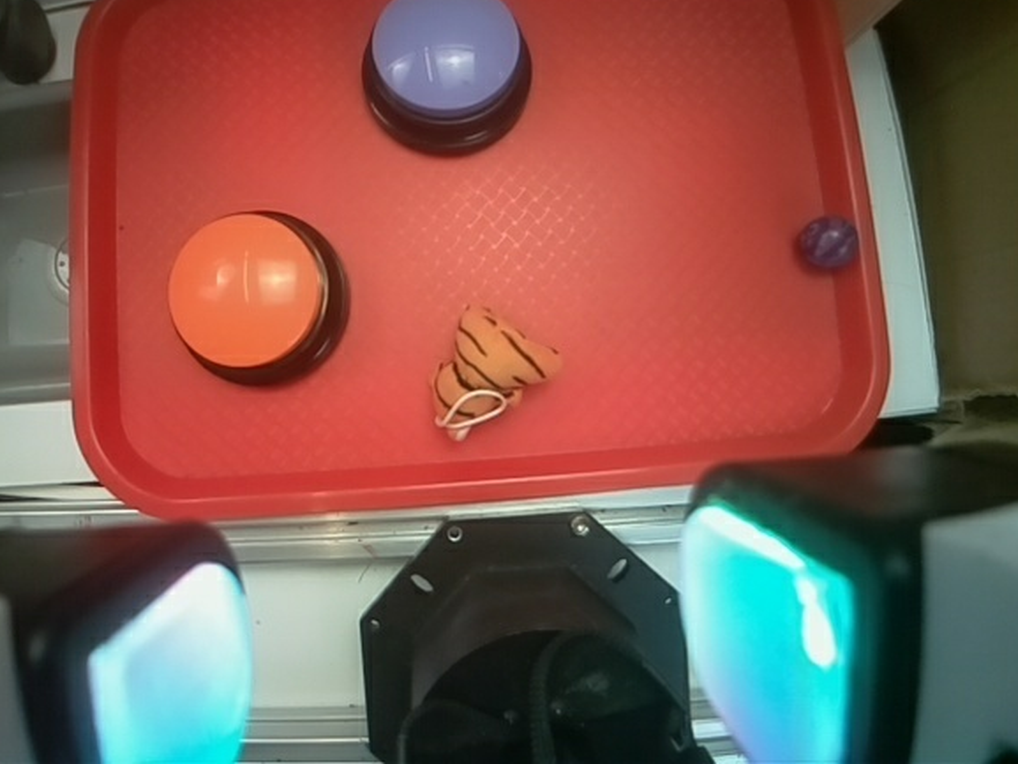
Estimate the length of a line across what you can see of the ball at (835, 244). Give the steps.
Physical size ≈ 3.3 cm
Edge pixels: (796, 244), (858, 244)
Size in pixels = 858 − 796 = 62 px
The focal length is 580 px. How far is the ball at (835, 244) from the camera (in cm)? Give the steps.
Distance = focal length × physical size / size in pixels = 580 × 3.3 / 62 = 30.9 cm
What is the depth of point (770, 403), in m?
0.327
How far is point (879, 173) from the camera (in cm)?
34.7
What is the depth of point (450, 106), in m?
0.310
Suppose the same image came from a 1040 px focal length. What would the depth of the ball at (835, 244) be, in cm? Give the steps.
Distance = focal length × physical size / size in pixels = 1040 × 3.3 / 62 = 55.4 cm
